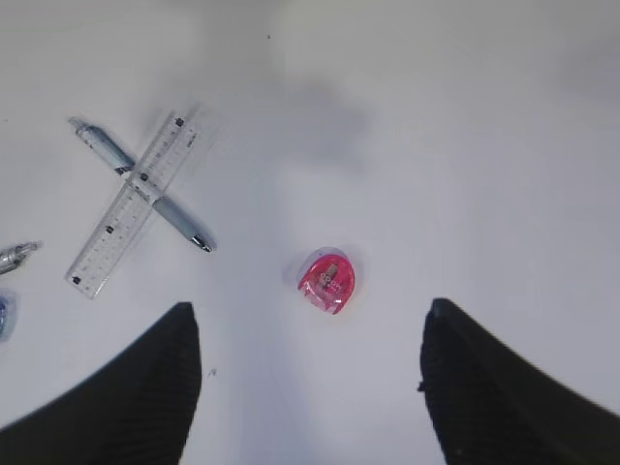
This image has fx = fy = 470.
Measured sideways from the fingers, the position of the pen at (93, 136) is 16 centimeters to the left.
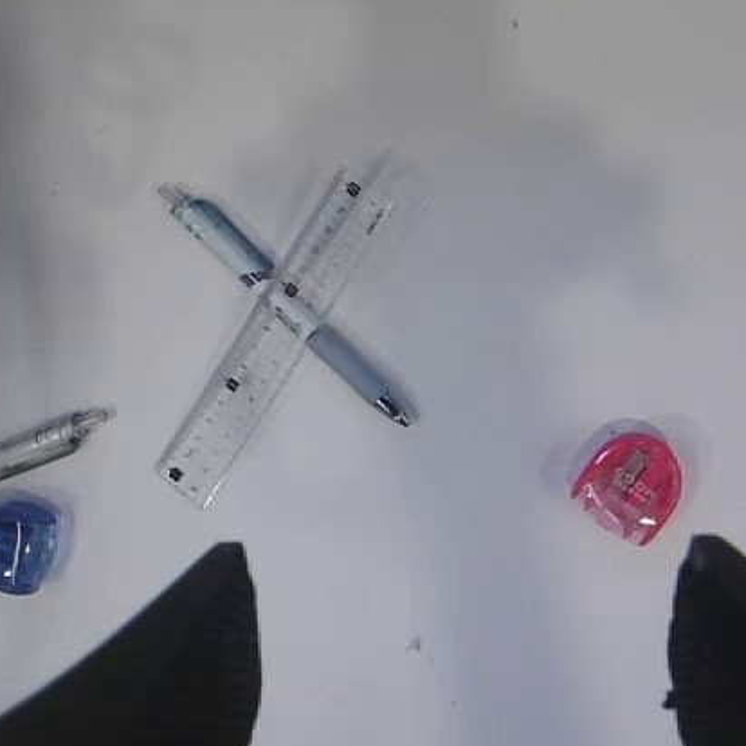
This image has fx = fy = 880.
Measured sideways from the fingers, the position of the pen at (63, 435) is 17 centimeters to the left.
